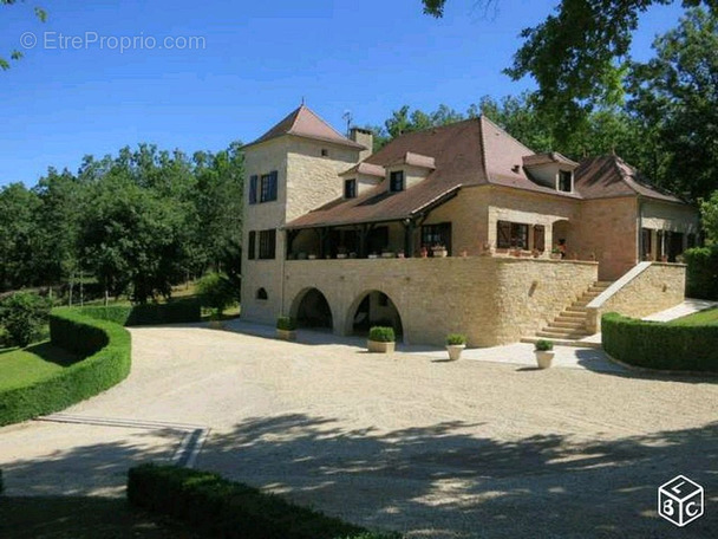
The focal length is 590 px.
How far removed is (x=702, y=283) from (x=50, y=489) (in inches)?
1054

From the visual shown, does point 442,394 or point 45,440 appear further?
point 442,394

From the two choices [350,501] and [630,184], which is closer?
[350,501]

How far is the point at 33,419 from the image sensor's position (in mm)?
13055

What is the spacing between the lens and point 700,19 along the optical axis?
1211 inches

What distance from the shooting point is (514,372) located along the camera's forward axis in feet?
52.7

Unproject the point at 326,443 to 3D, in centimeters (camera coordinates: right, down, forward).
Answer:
(-54, 291, 988)

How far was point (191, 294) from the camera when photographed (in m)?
52.7

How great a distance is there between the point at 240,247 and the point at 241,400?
76.4ft

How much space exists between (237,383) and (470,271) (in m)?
9.32

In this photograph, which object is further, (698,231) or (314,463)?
(698,231)

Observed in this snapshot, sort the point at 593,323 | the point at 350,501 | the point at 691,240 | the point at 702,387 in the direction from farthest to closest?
the point at 691,240, the point at 593,323, the point at 702,387, the point at 350,501

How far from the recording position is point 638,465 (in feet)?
25.5

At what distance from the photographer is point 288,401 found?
526 inches

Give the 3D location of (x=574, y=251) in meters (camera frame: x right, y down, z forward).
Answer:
(9.82, -0.83, 26.98)

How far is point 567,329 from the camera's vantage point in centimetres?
2097

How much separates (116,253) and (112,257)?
0.35 meters

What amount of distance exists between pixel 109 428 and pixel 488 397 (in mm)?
7892

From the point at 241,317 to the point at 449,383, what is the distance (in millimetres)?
20996

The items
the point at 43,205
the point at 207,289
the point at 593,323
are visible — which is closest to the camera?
the point at 593,323

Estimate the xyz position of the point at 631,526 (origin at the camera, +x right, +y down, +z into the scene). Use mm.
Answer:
(2474, 2334, 5383)

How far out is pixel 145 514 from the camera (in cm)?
638

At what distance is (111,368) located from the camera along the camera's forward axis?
15.6 meters
